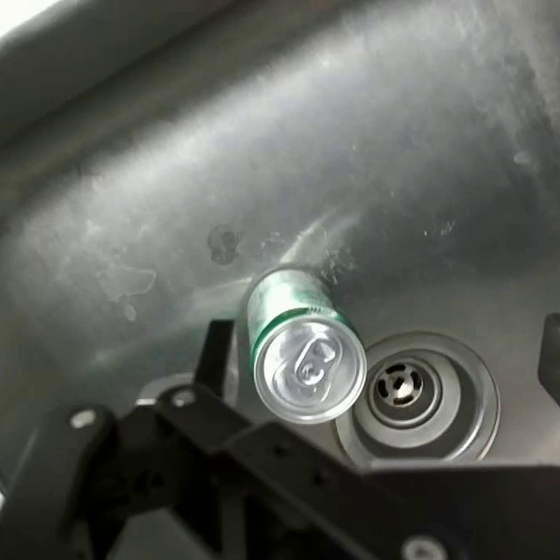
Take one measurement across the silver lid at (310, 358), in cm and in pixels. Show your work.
Physical size ≈ 4.6 cm
Edge pixels: (310, 315), (310, 423)
Size in pixels = 423 - 315 = 108 px
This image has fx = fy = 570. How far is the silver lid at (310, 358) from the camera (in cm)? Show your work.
Distance from the camera = focal length * physical size / size in pixels = 570 * 4.6 / 108 = 24.3 cm
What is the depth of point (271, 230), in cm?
35.7
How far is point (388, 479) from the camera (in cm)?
9.2
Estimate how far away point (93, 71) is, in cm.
30.2
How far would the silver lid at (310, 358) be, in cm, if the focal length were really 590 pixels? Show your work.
Distance from the camera = focal length * physical size / size in pixels = 590 * 4.6 / 108 = 25.1 cm
